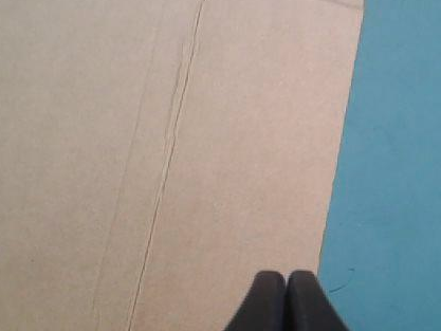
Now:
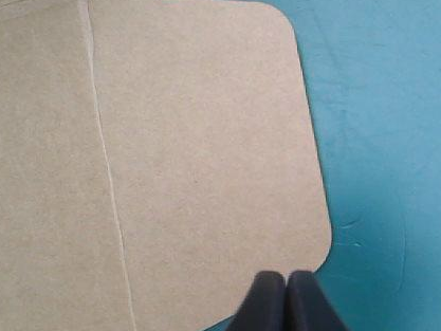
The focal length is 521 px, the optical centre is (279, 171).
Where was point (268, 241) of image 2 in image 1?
[147, 231]
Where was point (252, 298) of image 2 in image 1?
on the gripper
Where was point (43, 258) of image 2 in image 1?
out of view
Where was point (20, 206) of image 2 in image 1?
out of view
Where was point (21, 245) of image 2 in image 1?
out of view
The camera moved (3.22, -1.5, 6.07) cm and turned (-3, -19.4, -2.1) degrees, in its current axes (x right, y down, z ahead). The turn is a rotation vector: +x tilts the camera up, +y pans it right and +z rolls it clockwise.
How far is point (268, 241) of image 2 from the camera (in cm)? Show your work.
Match in image 1: (147, 231)
Lens distortion: small
Without the rotation = (147, 231) rotated by (3, 19.4, 2.1) degrees = (325, 200)
Parallax in x = 325 − 268 = 57 px
Pixels from centre = 325 − 279 = 46 px
Depth = (focal length × move right − pixels from centre × move ahead) ÷ parallax = (521 × 3.22 − 46 × 6.07) ÷ 57 = (1677.62 − 279.22) ÷ 57 = 1398.4 ÷ 57 = 24.5 cm
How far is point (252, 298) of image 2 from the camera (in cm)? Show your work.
Match in image 1: it moves with the camera, so can't triangulate
Depth ≈ 10.2 cm
